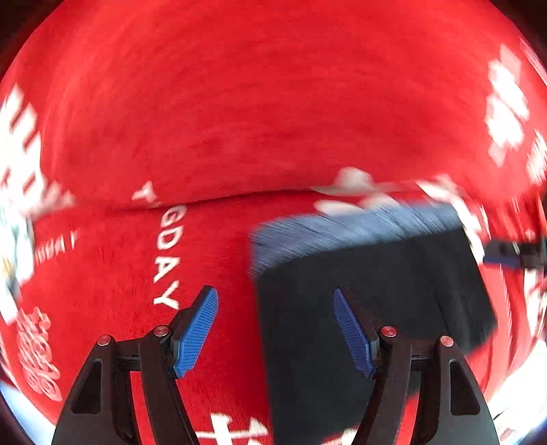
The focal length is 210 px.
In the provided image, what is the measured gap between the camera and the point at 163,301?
0.214 meters

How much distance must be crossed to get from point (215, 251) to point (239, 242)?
1.21 inches

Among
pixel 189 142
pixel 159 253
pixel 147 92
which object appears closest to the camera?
pixel 147 92

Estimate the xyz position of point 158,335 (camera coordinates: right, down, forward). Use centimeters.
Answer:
(-4.9, 4.3, 7.2)

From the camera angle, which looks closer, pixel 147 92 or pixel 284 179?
pixel 147 92

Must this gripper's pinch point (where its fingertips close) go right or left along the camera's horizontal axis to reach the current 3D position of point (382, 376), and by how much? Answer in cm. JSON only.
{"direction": "right", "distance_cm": 3.8}

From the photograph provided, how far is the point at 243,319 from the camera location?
208 millimetres

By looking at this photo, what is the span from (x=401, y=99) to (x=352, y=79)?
54mm

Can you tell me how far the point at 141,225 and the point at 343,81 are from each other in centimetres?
30.3

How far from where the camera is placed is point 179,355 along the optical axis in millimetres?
67

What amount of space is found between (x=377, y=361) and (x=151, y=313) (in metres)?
0.238

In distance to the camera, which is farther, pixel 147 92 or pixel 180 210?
pixel 180 210

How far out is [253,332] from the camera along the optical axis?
0.659 ft

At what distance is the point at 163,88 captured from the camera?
0.129 m

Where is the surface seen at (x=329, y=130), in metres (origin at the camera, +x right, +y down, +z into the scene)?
(0.051, -0.096, 0.178)

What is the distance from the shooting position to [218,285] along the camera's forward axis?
22.5cm

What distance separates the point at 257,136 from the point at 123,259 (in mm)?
240

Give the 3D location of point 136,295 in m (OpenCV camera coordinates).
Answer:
(-0.175, 0.078, 0.217)

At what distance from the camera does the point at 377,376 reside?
60mm

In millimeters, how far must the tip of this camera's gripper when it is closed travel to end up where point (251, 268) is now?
107

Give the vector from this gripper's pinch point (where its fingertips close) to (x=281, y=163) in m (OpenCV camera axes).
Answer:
(0.006, -0.107, 0.081)

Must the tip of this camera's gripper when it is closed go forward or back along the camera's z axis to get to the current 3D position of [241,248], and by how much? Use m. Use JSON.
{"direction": "forward", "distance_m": 0.115}

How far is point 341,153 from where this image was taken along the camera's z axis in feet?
0.674

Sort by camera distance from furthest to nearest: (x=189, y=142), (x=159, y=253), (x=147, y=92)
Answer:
(x=159, y=253)
(x=189, y=142)
(x=147, y=92)

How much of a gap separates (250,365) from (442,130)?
0.334 m

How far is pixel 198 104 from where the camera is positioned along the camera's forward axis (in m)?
0.146
